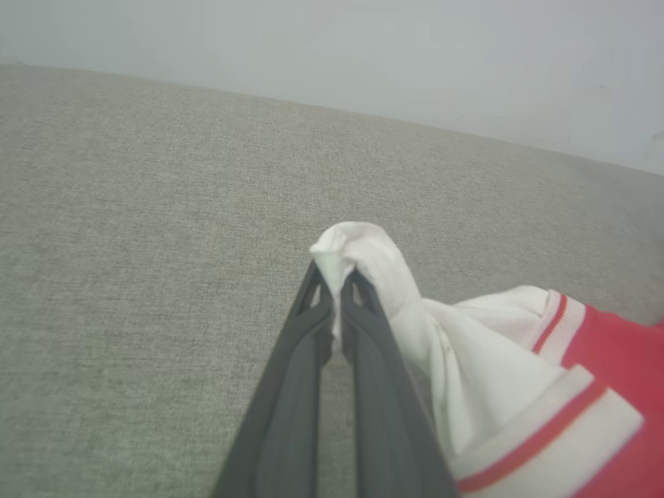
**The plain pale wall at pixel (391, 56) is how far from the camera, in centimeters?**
49.3 cm

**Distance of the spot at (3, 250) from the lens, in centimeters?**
15.8 cm

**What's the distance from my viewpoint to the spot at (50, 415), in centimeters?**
11.8 cm

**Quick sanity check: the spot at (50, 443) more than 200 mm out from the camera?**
No

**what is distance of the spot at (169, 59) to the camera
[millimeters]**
480 mm

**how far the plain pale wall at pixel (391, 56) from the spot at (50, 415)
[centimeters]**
54.4 cm

